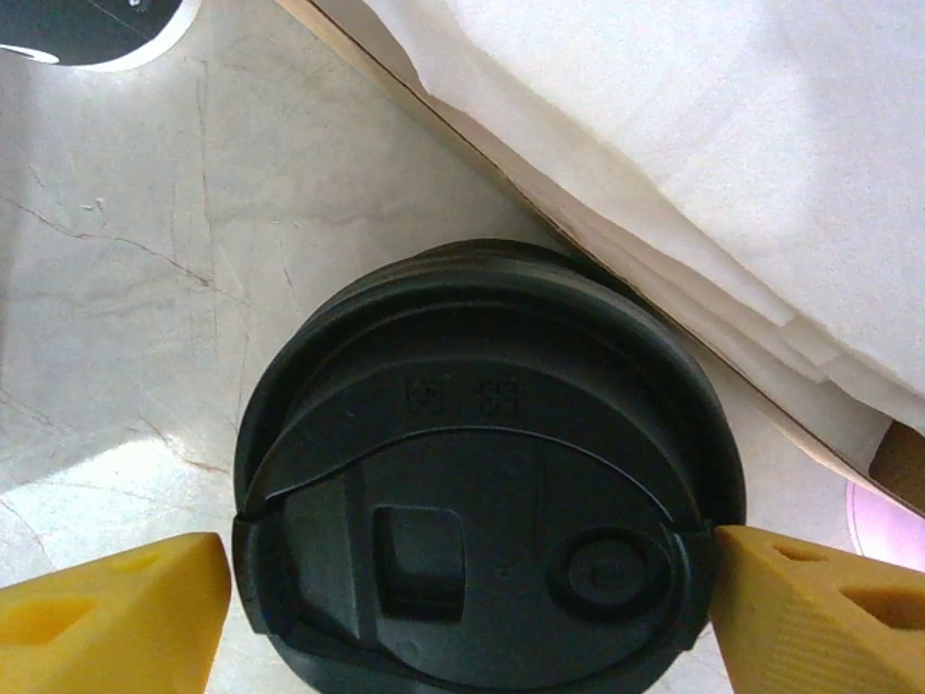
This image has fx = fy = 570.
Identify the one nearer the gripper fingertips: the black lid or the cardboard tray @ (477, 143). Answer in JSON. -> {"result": "black lid"}
